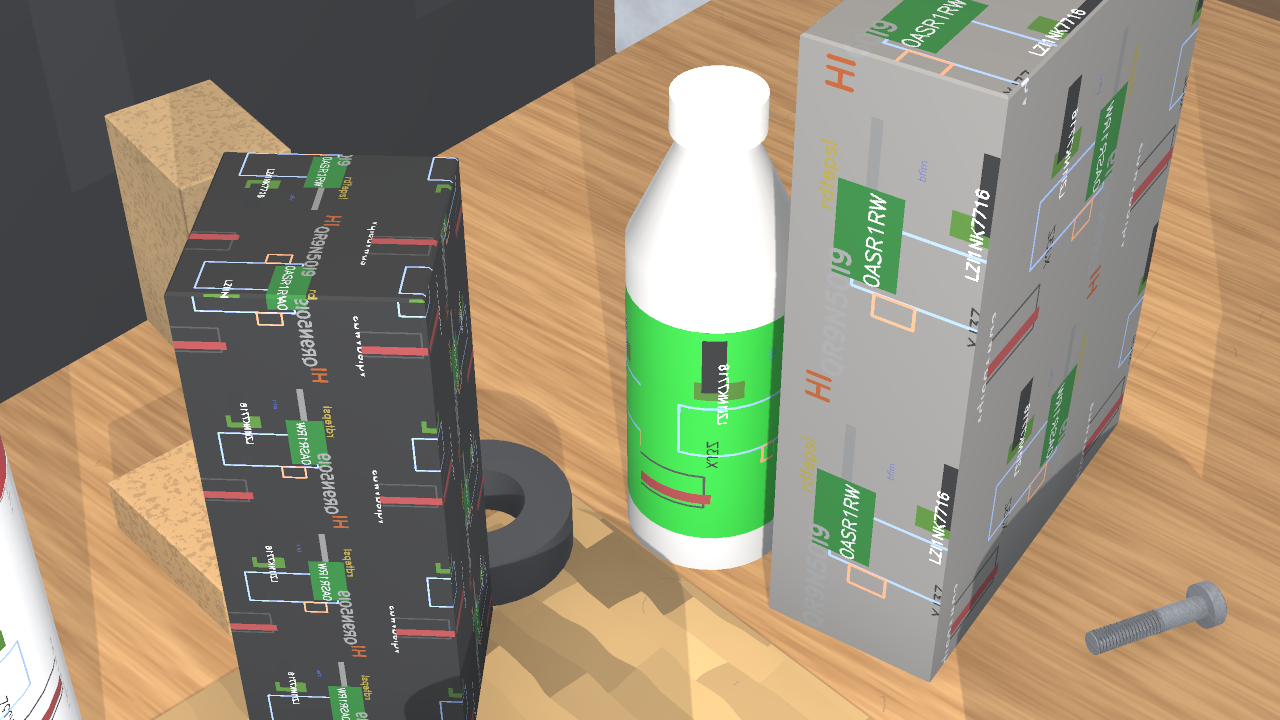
Question: What's the z-distance of the box at (339, 432) from the camera in cm?
Answer: About 49.1 centimetres

Question: Checking: how far is the bottle at (707, 328) from my camera right now in cm?
Answer: About 57.7 centimetres

Question: Say the depth of the bolt at (1163, 619). In cm, please.
Answer: About 60.8 centimetres

Question: Quick one: depth of pixel (245, 190) in cm?
Answer: About 50.1 centimetres

Question: Tell me: pixel (1064, 294) or pixel (179, 56), which is nearer the camera?
Answer: Pixel (1064, 294)

Question: please estimate depth for pixel (467, 210)
In cm, please.
Answer: About 81.4 centimetres

Question: i need the depth for pixel (439, 232)
In cm, please.
Answer: About 48.6 centimetres

